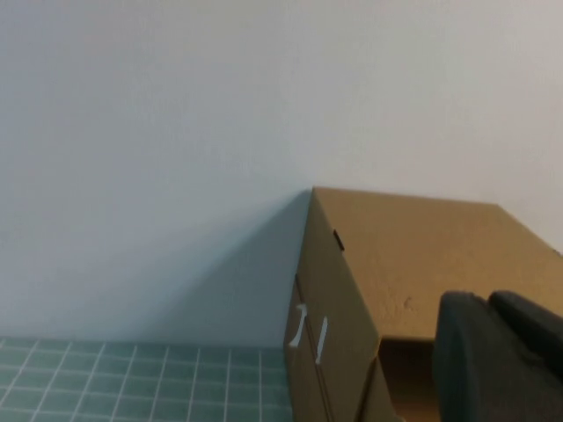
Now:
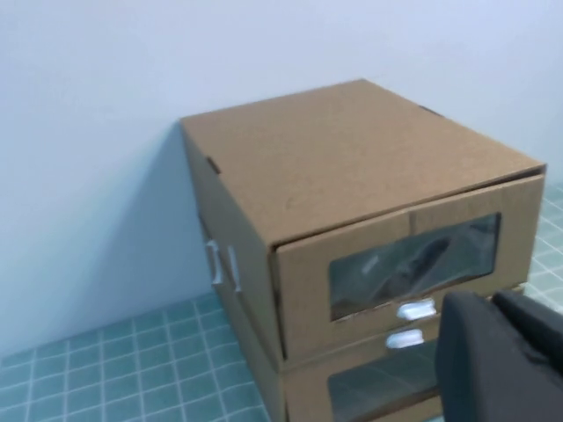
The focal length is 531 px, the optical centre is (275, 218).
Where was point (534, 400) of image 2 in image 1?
on the gripper
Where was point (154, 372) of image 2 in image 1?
[205, 408]
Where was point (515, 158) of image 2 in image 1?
out of view
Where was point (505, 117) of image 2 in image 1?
out of view
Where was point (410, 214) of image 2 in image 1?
hidden
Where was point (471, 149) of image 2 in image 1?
out of view
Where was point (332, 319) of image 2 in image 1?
out of view
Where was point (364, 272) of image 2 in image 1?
hidden
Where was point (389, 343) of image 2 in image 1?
out of view
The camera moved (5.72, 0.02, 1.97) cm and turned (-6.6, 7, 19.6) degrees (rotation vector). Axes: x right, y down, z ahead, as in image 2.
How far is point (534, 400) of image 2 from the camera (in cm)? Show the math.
Match in image 1: it moves with the camera, so can't triangulate
Depth by eye ~ 7.5 cm
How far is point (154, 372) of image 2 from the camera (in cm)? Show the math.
Match in image 1: (205, 408)
Lens distortion: small
With the camera's turn undone = (205, 408) rotated by (6.6, -7, -19.6) degrees = (200, 368)
Parallax in x = 200 - 154 = 46 px
Pixels from centre = 200 - 275 = -75 px
Depth = (focal length * move right - pixels from centre * move ahead) / parallax = (531 * 5.72 - (-75) * 1.97) / 46 = (3037.32 - (-147.75)) / 46 = 3185.07 / 46 = 69.2 cm
